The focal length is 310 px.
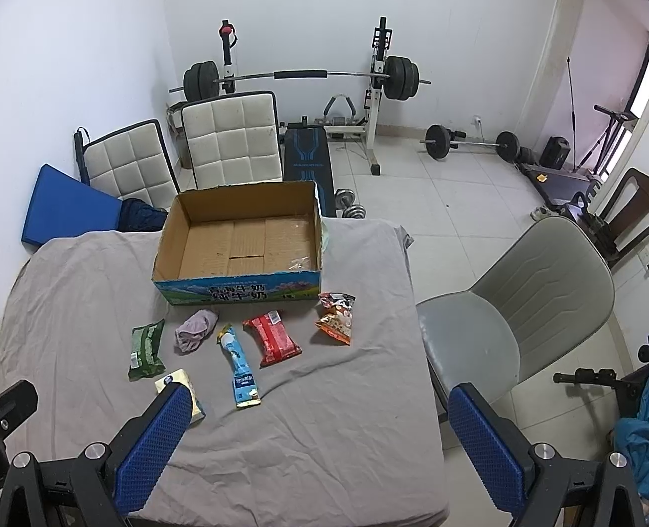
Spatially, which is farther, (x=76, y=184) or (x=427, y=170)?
(x=427, y=170)

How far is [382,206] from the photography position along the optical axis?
1.870m

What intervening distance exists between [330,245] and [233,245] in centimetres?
22.6

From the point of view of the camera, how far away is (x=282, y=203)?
2.345ft

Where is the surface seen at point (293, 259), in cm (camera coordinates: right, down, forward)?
(-6.9, -0.9, 67.1)

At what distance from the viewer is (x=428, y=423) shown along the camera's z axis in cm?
47.3

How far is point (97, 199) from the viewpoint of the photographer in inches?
37.09

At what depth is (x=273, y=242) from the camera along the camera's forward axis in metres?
0.701

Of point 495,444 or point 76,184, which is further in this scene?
point 76,184

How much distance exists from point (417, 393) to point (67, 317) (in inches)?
32.27

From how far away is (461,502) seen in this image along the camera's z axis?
0.902m

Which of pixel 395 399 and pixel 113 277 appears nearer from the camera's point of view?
pixel 395 399

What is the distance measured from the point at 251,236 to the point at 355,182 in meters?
1.432

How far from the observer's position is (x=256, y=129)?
1.157 metres

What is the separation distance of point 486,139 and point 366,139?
1234 mm

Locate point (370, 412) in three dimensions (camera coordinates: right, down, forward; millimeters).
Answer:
(82, 258, 485)

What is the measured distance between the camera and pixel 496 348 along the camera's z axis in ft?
2.823

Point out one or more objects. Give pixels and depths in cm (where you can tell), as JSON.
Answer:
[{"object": "yellow tissue pack", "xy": [171, 378]}, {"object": "red packet", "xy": [272, 339], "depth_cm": 55.2}, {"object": "lilac cloth", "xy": [195, 329], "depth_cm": 54.4}, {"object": "box", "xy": [242, 245], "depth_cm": 69.3}, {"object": "grey chair", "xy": [516, 307], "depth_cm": 86.5}]
